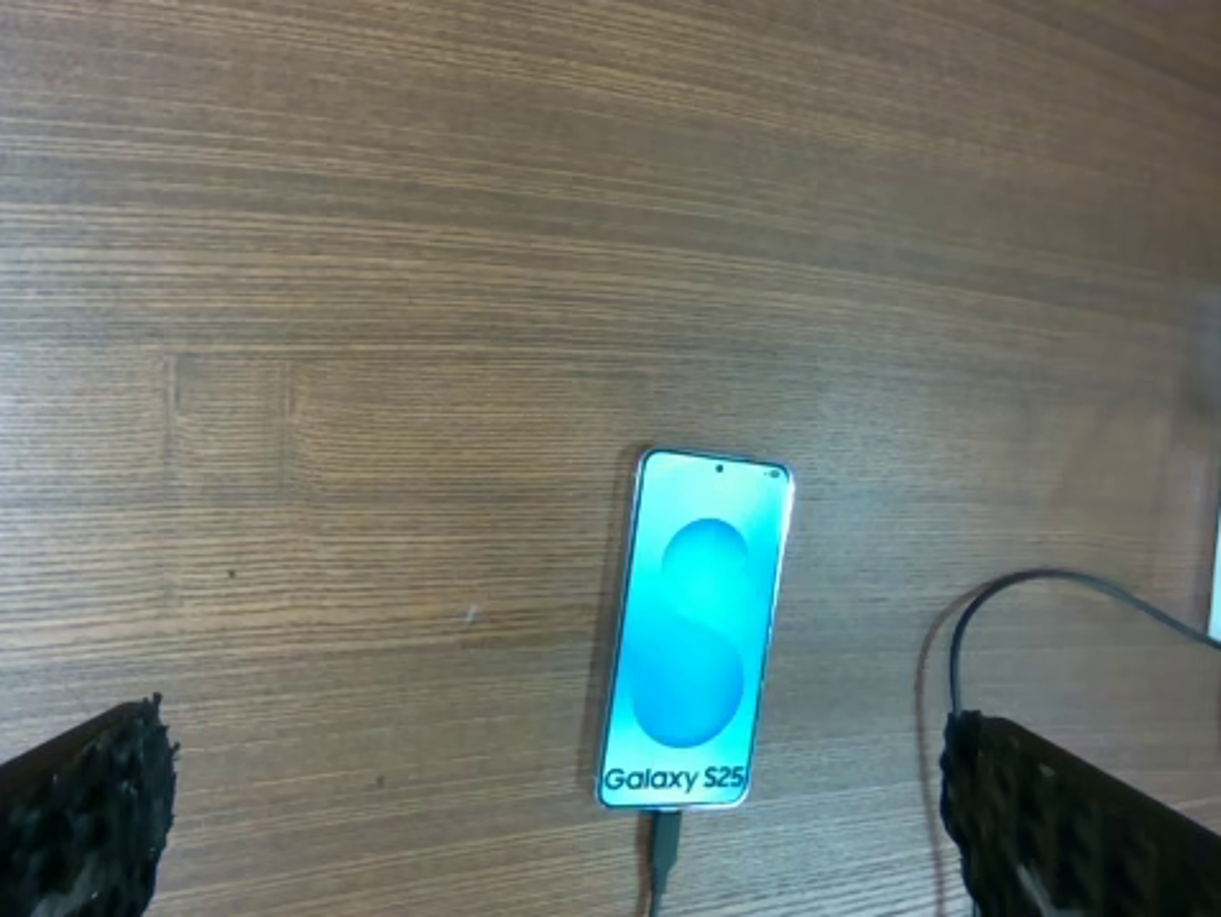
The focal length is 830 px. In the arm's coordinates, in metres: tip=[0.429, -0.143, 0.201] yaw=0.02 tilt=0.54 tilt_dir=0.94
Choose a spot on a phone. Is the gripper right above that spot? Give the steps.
Phone: pixel (711, 512)
Where the gripper would land: (365, 535)
Offset right in the picture ≈ 0.136 m
Offset up in the picture ≈ 0.005 m
Picture right, in the arm's axes = (cos(yaw), sin(yaw)) = (cos(0.02), sin(0.02)) = (1.000, 0.020)
Picture up, in the arm's axes = (-sin(yaw), cos(yaw)) = (-0.020, 1.000)
Move = offset right × picture right + offset up × picture up = 0.136 × (1.000, 0.020) + 0.005 × (-0.020, 1.000) = (0.136, 0.008) m
New position = tip + move = (0.429, -0.143) + (0.136, 0.008) = (0.565, -0.135) m
Length of the move = √(0.136² + 0.008²) = 0.136 m
Lined up (within 0.02 m)? 0.136 ≥ 0.02, so no
